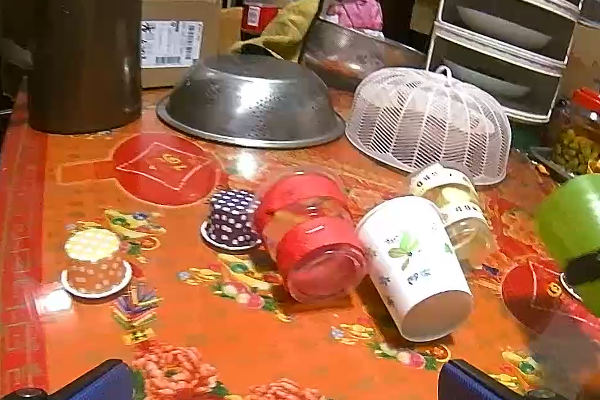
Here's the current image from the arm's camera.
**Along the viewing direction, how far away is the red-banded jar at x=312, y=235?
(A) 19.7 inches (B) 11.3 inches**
B

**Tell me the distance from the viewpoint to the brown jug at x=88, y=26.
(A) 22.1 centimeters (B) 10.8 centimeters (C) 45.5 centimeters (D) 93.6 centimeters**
C

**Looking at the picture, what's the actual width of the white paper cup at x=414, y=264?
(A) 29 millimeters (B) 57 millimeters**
B

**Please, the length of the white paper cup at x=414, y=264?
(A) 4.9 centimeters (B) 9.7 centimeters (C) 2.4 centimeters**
B

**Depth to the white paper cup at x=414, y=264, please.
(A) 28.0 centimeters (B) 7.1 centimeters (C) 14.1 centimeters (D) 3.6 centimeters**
A

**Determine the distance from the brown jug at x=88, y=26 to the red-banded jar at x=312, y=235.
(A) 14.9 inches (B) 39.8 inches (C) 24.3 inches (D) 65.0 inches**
A

